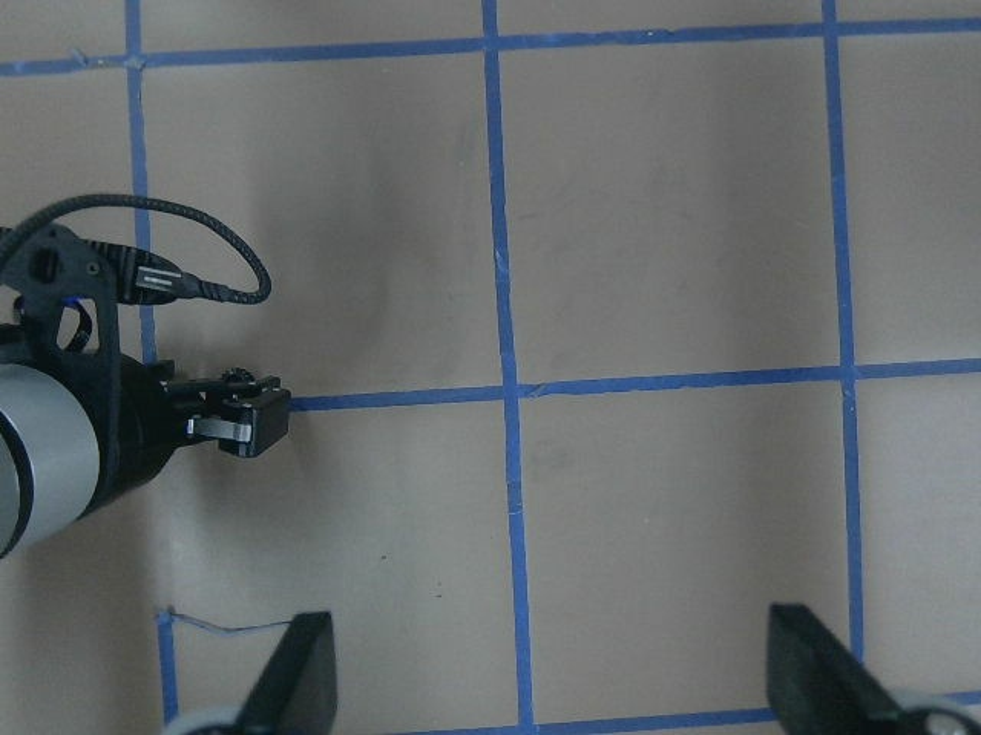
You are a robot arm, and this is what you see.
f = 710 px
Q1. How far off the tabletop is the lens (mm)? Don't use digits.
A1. Four hundred ninety-four millimetres

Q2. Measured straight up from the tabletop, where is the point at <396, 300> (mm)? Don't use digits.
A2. Zero millimetres

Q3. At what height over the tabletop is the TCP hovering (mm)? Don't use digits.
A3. Three hundred thirty-six millimetres

